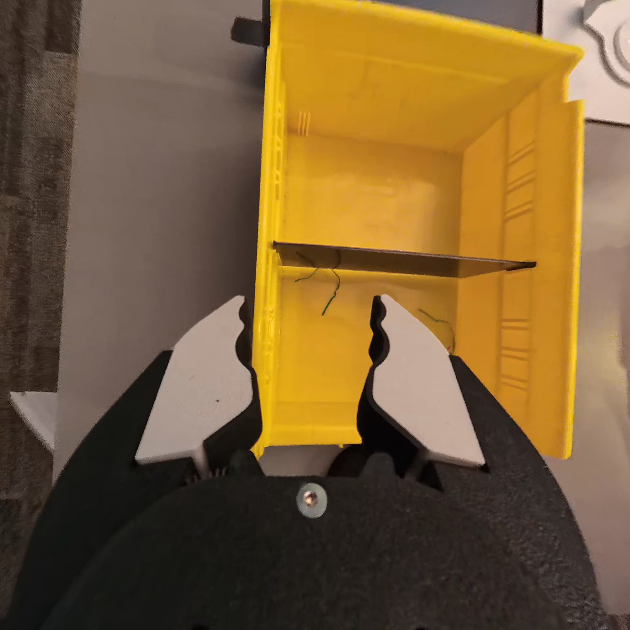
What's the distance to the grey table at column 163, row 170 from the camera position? 24.5 cm
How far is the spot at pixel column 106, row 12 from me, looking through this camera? 24.1 cm
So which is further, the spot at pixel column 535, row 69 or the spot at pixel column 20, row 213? the spot at pixel column 20, row 213
